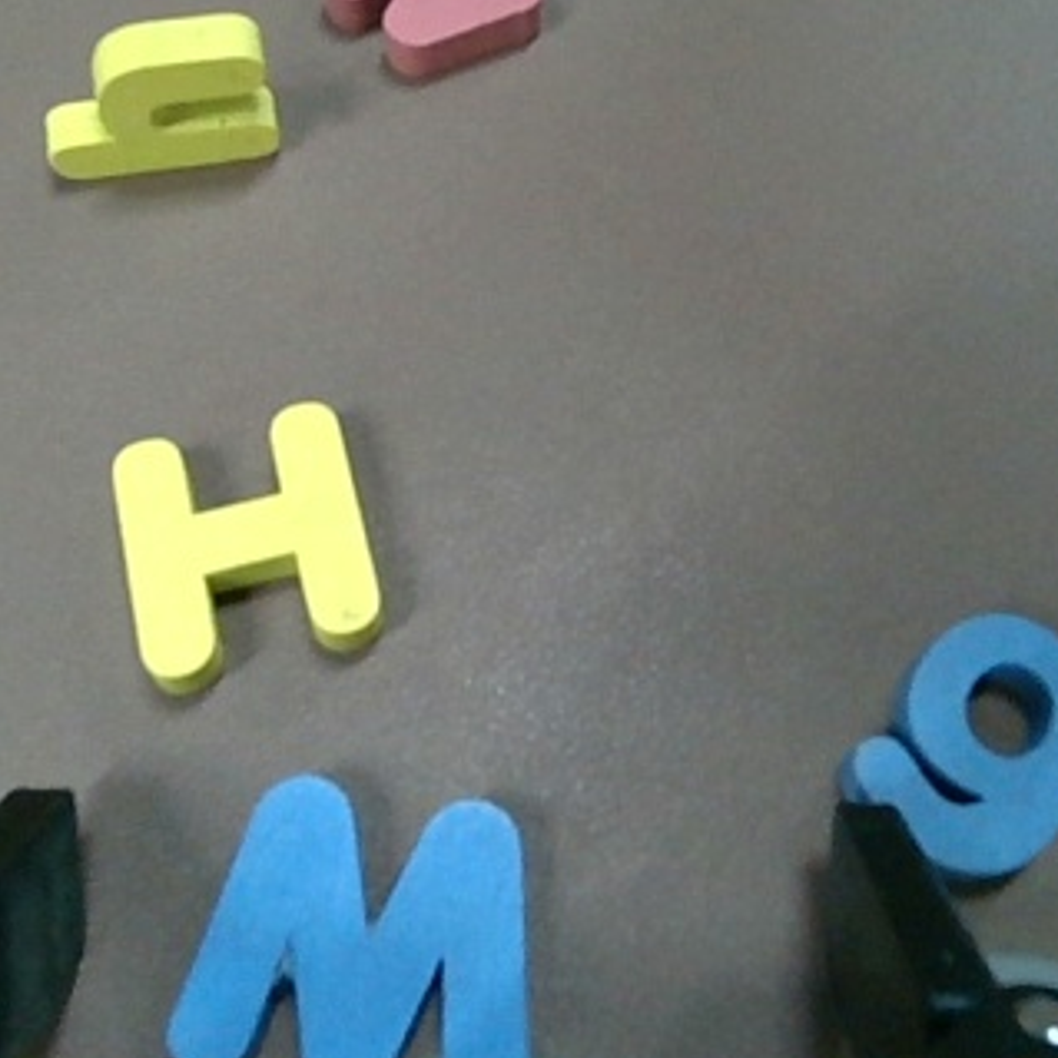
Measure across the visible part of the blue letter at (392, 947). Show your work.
Real size ≈ 3.5 cm
Opposite edges: (215, 920), (526, 968)
Size in pixels = √((526 - 215)² + (968 - 920)²) = 315 px
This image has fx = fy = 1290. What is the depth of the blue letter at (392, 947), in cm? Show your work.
Distance from the camera = focal length × real size / size in pixels = 1290 × 3.5 / 315 = 14.3 cm
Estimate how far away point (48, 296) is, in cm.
18.3
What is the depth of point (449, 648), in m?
0.162
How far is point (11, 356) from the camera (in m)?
0.178
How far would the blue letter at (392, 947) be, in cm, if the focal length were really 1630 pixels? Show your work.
Distance from the camera = focal length × real size / size in pixels = 1630 × 3.5 / 315 = 18.1 cm
